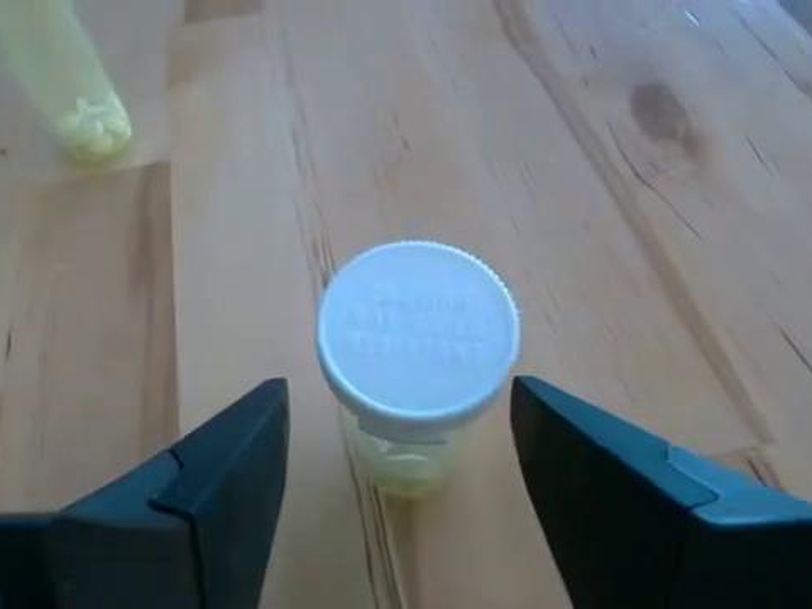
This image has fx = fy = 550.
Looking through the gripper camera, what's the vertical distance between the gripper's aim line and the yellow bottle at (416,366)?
Seen from the wrist camera, the yellow bottle at (416,366) sits off the gripper axis vertically, at 2.6 centimeters up.

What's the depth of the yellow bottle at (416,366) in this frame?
The depth of the yellow bottle at (416,366) is 6.6 centimeters.

